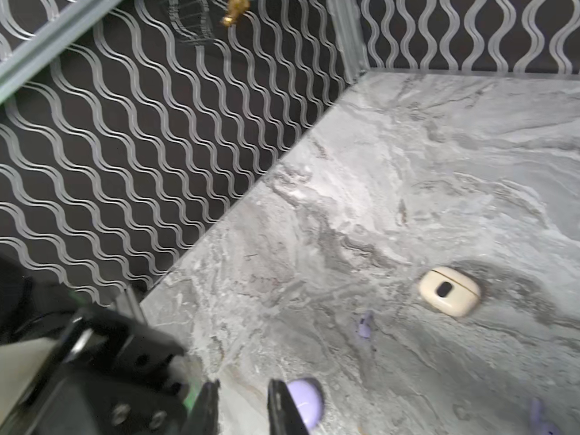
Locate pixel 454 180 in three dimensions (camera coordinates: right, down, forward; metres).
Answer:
(0.229, -0.048, 0.470)

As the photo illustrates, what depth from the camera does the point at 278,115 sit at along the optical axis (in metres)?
0.700

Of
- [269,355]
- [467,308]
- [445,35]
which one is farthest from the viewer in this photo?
[445,35]

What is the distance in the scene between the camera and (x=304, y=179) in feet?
1.952

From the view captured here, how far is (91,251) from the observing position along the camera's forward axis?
519 millimetres

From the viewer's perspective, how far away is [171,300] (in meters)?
0.528

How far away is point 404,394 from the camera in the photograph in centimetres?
32.9

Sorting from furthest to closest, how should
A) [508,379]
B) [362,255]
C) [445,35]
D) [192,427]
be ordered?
1. [445,35]
2. [362,255]
3. [508,379]
4. [192,427]

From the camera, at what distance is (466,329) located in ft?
1.142

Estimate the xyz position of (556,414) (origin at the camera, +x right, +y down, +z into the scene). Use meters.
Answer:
(0.223, 0.158, 0.288)

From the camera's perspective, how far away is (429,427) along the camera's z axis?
30.6 centimetres

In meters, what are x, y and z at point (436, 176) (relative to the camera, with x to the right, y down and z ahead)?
(0.213, -0.056, 0.486)

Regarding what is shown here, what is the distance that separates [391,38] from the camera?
0.695 meters

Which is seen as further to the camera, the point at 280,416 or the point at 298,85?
the point at 298,85

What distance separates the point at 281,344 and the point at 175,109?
42.8 cm

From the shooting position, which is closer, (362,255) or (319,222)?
(362,255)

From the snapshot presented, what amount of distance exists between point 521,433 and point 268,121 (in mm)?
607

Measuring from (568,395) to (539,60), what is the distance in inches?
19.13

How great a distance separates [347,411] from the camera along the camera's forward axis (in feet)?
1.094

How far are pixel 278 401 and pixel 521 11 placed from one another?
2.181 feet

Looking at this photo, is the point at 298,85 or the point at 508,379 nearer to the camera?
the point at 508,379

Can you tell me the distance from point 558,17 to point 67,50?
28.29 inches

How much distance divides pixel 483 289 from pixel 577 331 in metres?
0.074
